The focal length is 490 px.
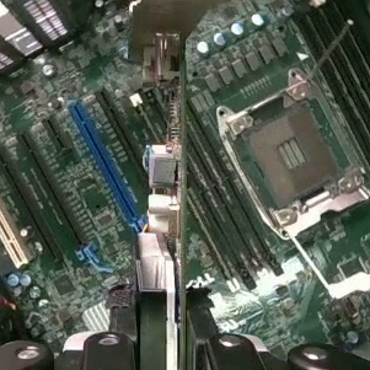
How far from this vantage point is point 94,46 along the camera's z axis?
326 mm

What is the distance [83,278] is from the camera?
13.26 inches

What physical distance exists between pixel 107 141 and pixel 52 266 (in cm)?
9.5

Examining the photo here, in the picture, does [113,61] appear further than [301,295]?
No

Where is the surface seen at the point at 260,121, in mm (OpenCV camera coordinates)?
(51, -44, 338)

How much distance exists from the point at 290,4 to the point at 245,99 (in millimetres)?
73

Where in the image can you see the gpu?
(160,231)

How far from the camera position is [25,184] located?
32.8 centimetres

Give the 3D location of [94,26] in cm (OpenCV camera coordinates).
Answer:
(-6.2, -11.0, 32.5)

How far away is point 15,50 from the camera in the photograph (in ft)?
0.964

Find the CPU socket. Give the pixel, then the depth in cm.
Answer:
[293,151], 34.3 cm

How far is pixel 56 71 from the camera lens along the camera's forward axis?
326mm

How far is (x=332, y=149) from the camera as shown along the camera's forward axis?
0.344 meters

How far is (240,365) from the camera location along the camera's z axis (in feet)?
0.337

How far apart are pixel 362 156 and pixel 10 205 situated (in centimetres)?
24.6

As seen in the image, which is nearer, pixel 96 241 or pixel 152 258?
pixel 152 258

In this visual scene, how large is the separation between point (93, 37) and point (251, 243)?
7.08 inches

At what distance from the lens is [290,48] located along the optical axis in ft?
1.108
